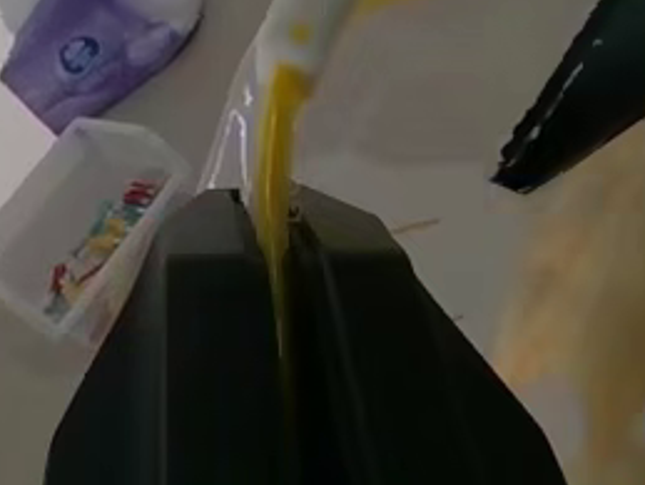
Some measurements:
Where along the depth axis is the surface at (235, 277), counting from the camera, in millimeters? 74 mm
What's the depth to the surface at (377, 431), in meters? 0.064 m
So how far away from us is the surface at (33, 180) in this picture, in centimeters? 49.8 cm
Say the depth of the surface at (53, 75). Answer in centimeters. 59.8 cm
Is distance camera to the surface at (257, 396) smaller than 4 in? yes
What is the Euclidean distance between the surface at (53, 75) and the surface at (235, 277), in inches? 22.0 in
